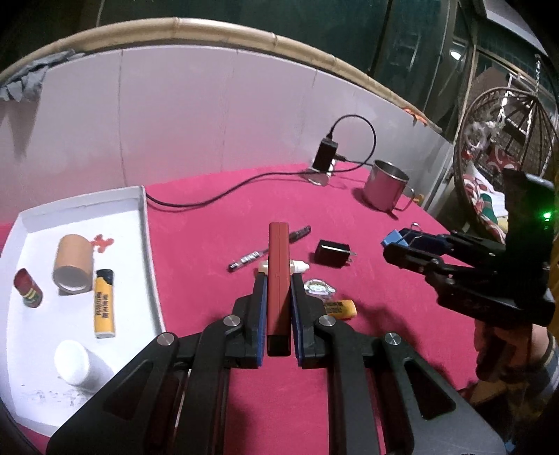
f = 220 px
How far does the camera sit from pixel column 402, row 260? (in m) About 0.153 metres from the camera.
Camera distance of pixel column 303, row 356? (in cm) Depth: 6.5 centimetres.
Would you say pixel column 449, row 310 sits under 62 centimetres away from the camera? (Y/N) Y.
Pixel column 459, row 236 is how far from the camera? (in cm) 16.9 centimetres or so.
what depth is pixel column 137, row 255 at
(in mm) Maybe 227 millimetres.
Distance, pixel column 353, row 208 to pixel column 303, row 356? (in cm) Close to 39.6 centimetres.
